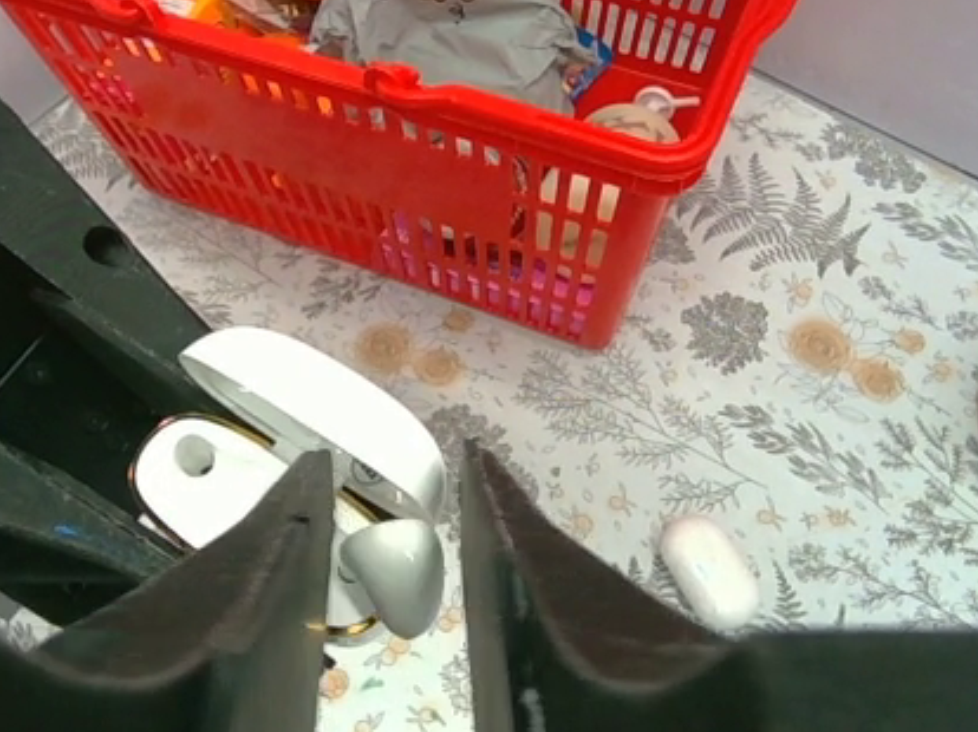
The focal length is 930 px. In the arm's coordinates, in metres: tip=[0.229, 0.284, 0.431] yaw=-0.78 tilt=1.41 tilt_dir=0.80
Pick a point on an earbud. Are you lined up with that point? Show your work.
Earbud: pixel (395, 558)
Going straight down, the gripper lands at: (396, 470)
Error right in the picture ≈ -0.001 m
Error up in the picture ≈ -0.012 m
Picture right, in the arm's axes = (cos(yaw), sin(yaw)) = (cos(-0.78), sin(-0.78)) = (0.711, -0.703)
Picture up, in the arm's axes = (-sin(yaw), cos(yaw)) = (0.703, 0.711)
Move = error right · picture right + error up · picture up = -0.001 · (0.711, -0.703) + (-0.012) · (0.703, 0.711) = (-0.009, -0.008) m
Goal = tip + move = (0.229, 0.284) + (-0.009, -0.008) = (0.220, 0.276) m
Length of the move = √((-0.009)² + (-0.008)²) = 0.012 m
Lined up (within 0.02 m)? 0.012 < 0.02, so yes
